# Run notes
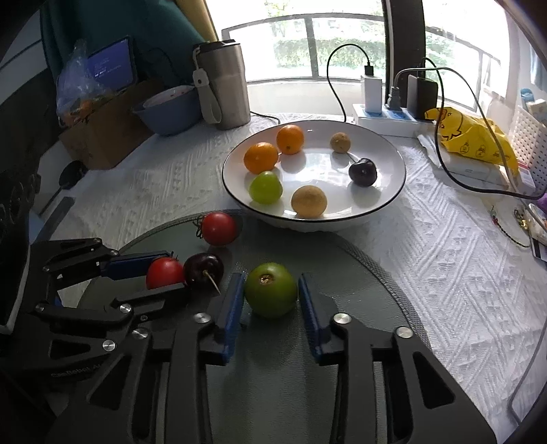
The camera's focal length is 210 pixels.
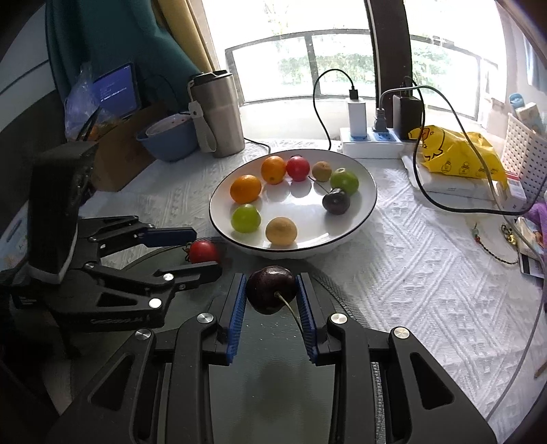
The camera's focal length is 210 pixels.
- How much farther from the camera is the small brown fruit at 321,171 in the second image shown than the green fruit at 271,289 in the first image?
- 13.3 centimeters.
